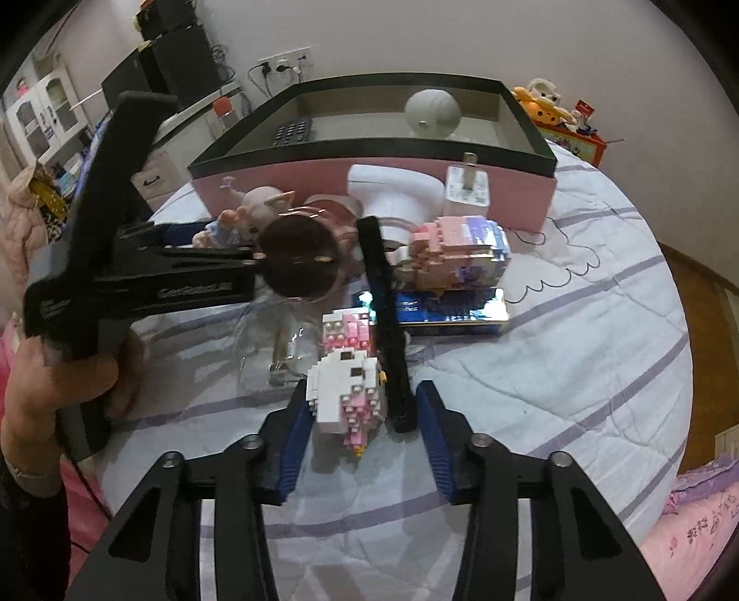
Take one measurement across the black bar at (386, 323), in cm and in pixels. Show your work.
Physical size: about 9.2 cm
Endpoints: (369, 216), (404, 433)
Size in the image = sqrt((404 - 369)^2 + (433 - 216)^2) = 220 px
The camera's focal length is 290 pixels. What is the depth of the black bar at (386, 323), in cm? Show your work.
Distance = focal length * physical size / size in the image = 290 * 9.2 / 220 = 12.1 cm
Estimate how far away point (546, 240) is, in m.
0.16
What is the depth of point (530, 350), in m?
0.13
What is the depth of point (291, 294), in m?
0.14
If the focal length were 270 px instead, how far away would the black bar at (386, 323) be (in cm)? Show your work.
Distance = focal length * physical size / size in the image = 270 * 9.2 / 220 = 11.3 cm
